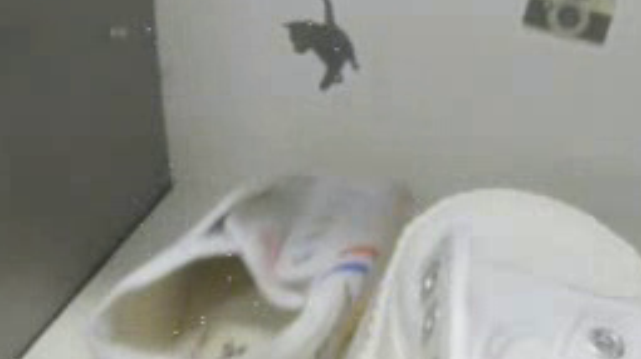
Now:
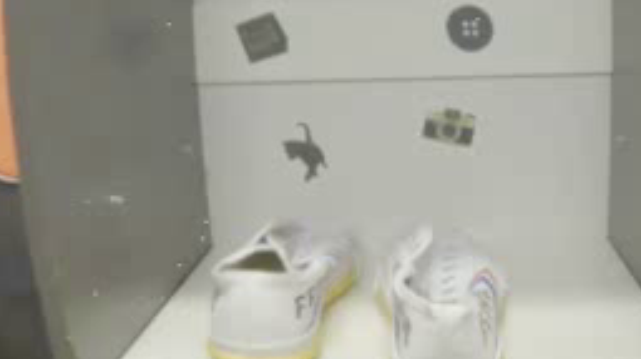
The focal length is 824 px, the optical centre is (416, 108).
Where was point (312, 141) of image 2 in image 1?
[336, 25]
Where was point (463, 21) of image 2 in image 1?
out of view
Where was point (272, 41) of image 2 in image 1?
out of view
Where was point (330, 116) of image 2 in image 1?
out of view
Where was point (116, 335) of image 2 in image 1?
out of view
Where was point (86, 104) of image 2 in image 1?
out of view
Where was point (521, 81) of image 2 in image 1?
out of view
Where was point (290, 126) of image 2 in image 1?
out of view
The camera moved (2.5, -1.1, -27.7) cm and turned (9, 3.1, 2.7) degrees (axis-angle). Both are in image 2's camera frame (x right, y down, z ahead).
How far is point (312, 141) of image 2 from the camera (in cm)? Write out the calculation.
In image 1: (336, 25)
Lens distortion: too large to triangulate
Estimated depth ≈ 67.5 cm
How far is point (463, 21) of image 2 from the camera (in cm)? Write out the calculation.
In image 1: out of view, so can't triangulate
Estimated depth ≈ 66.3 cm
